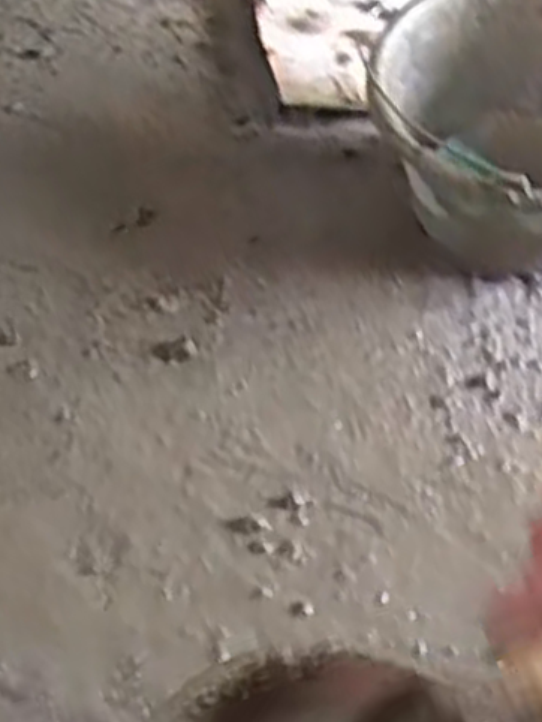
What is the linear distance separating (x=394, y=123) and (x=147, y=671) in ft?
1.545

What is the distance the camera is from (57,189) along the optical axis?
1020 millimetres

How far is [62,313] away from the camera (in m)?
0.952

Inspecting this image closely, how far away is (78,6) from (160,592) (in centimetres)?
64.5

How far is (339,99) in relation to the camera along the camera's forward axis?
3.580ft

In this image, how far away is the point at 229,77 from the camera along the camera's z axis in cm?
111.5

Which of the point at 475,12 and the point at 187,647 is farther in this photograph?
the point at 475,12

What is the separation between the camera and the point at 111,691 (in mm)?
785

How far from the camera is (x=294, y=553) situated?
85.9cm

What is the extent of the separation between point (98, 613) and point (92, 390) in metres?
0.190

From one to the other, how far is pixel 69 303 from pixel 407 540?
342 mm

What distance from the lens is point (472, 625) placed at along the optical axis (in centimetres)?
84.1

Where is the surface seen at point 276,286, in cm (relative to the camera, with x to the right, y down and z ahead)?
(0.4, -6.5, 99.3)

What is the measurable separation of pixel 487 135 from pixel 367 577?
45.3 cm

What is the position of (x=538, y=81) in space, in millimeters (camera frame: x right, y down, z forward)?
(245, -258, 1055)

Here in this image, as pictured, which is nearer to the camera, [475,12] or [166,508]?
[166,508]

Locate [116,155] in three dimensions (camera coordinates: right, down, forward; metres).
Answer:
(-0.147, -0.196, 1.059)

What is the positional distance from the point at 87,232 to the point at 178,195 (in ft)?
0.319

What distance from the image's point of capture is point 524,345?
0.994 metres

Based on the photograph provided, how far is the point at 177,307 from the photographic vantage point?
0.963m
